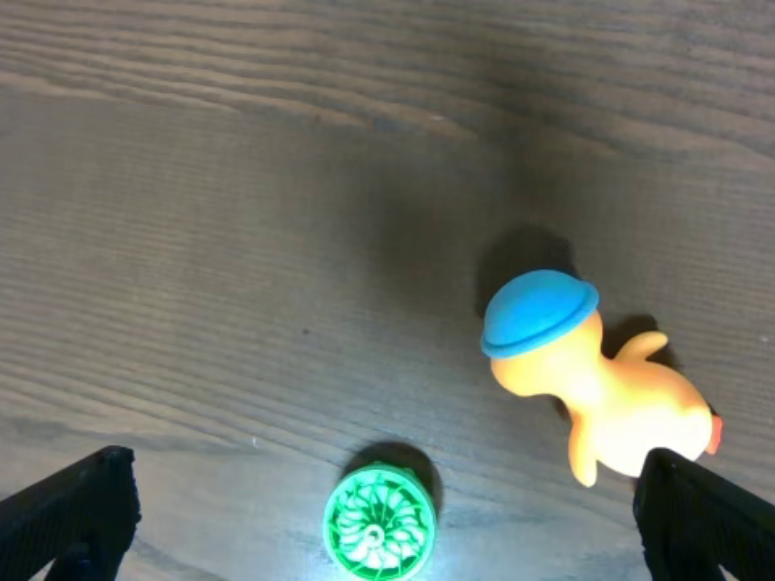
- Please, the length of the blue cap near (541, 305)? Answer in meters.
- 0.05 metres
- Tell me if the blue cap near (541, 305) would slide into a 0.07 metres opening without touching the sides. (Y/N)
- Y
